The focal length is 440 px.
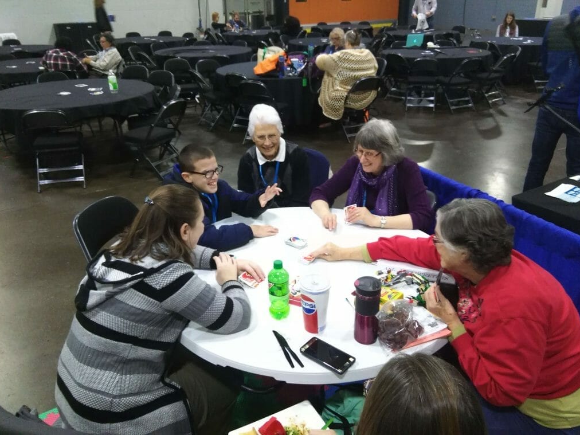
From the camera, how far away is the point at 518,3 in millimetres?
13478

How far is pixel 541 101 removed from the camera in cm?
309

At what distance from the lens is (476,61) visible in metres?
6.78

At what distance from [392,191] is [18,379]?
2331 mm

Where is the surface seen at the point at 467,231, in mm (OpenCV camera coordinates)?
(583, 45, 1433)

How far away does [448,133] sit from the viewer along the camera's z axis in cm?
633

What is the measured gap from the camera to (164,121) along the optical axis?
5.37 metres

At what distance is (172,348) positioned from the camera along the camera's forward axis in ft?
5.22

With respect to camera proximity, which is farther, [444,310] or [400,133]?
[400,133]

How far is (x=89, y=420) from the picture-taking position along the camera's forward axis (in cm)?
141

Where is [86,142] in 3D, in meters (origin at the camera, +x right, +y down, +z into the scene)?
(-2.97, -1.09, 6.36)

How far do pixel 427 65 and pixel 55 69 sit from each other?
239 inches

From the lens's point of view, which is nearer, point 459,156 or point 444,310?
point 444,310

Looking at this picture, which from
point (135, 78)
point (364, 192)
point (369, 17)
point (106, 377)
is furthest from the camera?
point (369, 17)

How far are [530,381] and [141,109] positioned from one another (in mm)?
5068

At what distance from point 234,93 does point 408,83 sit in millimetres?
3044

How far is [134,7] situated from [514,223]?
43.6 feet

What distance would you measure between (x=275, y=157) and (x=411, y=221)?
0.99 m

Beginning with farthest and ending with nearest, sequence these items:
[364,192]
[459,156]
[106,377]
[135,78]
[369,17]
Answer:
[369,17], [135,78], [459,156], [364,192], [106,377]

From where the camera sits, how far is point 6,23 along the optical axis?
36.9 ft

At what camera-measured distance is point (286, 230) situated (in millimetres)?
2262

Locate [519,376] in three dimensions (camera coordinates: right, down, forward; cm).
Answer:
(69, 48, 132)

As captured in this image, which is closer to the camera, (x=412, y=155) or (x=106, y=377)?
(x=106, y=377)
